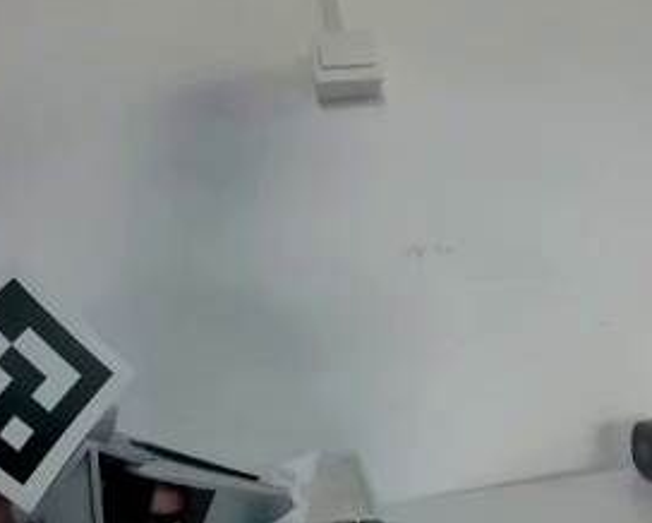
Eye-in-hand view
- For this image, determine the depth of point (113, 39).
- 51 centimetres
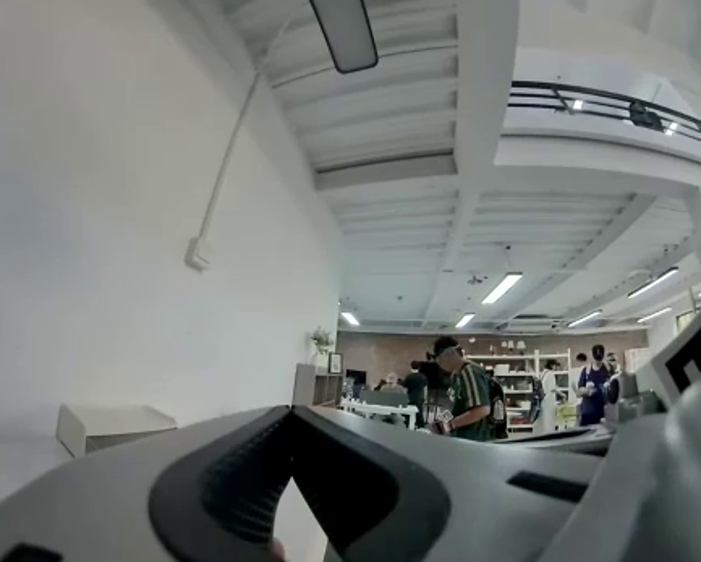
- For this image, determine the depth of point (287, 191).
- 142 centimetres
